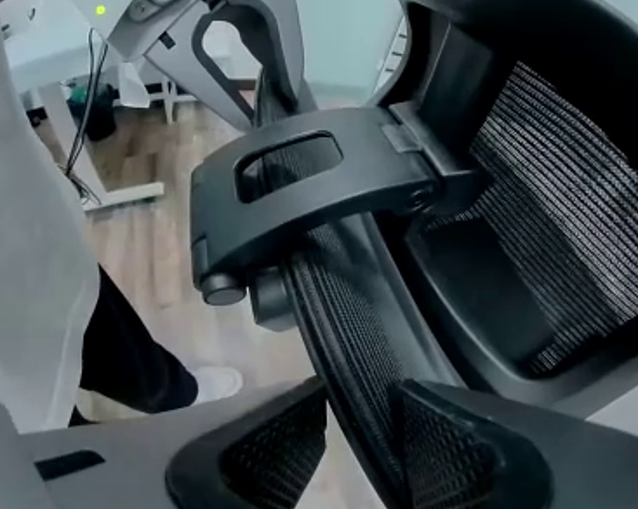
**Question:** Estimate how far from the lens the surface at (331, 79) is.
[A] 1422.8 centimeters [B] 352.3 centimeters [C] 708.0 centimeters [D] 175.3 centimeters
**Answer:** D

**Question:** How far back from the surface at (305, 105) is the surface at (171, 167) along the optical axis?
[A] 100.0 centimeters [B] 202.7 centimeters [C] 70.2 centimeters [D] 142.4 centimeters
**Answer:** A

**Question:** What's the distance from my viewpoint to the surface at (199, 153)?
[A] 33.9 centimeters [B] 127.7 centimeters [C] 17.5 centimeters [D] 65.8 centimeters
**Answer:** B

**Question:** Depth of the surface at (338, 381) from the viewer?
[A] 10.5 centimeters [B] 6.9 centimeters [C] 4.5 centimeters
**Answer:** A

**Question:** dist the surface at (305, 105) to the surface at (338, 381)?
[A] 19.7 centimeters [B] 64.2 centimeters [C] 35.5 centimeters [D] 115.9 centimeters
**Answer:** A

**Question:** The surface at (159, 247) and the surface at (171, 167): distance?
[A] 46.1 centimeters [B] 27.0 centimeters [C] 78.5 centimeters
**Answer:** A

